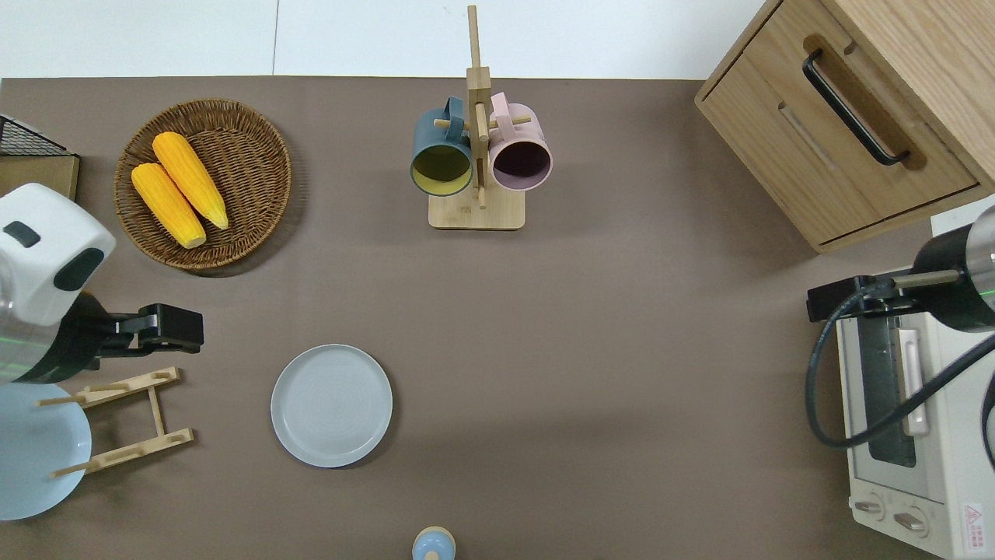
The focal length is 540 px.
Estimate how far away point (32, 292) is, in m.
0.316
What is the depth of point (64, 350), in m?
0.362
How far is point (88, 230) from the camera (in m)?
0.338
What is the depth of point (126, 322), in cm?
41.7
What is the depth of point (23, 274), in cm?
31.7
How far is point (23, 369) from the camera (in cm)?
34.8
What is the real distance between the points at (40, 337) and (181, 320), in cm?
11.2
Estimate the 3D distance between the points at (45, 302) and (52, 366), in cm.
6.4
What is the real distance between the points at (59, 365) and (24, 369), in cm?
2.0
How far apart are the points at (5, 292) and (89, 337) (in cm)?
8.4
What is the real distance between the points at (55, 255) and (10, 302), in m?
0.035
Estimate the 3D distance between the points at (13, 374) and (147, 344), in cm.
11.5
